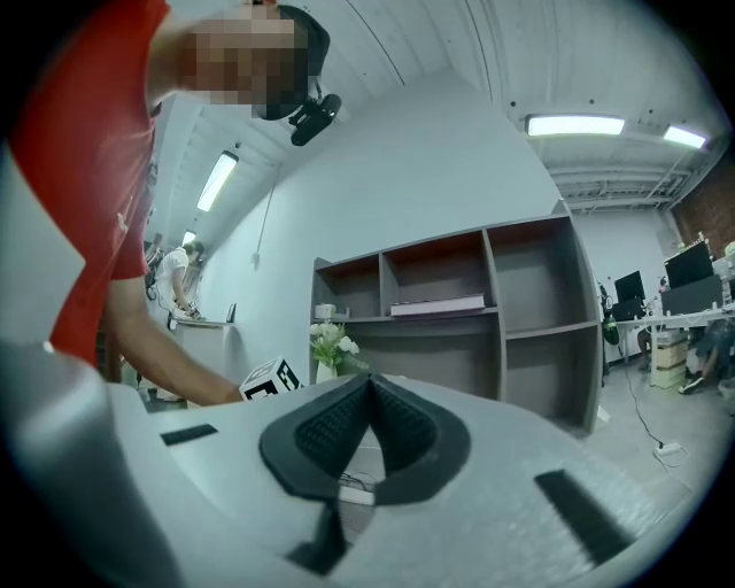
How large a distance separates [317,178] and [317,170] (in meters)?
0.11

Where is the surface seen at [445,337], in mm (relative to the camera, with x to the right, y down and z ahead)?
(244, 155, 524)

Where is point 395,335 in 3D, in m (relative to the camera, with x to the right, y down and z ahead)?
(0.094, 0.168, 0.608)

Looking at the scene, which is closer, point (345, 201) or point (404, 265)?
point (404, 265)

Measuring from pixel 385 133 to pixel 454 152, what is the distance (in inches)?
21.02

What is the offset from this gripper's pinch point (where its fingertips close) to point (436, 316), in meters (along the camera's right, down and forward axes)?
(0.182, 0.018, 0.325)

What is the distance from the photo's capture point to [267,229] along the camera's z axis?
142.5 cm

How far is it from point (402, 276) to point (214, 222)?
3.88 m

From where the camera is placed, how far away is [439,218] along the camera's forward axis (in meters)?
0.64

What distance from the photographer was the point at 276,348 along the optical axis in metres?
1.02

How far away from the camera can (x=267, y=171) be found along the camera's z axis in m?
1.84

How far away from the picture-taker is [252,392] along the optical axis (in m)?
0.20

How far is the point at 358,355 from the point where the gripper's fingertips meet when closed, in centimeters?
60.4

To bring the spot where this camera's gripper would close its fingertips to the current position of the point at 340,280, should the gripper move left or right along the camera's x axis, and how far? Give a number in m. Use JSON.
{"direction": "left", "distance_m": 0.126}

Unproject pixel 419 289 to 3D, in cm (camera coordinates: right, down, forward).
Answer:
(17.7, 0.3, 59.7)

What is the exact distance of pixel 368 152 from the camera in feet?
3.07

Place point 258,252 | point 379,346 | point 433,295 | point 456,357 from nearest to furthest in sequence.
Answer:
point 456,357 → point 433,295 → point 379,346 → point 258,252

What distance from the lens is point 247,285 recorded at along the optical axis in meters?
1.42

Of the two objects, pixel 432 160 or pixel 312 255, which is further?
pixel 312 255

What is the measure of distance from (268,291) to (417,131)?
144.3 centimetres

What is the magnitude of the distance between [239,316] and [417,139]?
6.438 feet

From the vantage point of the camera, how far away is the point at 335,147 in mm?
1144

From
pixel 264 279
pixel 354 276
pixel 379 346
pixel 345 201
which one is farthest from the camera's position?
pixel 264 279

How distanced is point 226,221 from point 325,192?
9.231 feet

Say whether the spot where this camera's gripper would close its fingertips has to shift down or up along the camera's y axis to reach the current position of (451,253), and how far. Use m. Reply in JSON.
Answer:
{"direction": "up", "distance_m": 0.174}

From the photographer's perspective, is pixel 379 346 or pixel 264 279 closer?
pixel 379 346

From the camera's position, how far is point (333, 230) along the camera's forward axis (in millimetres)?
936
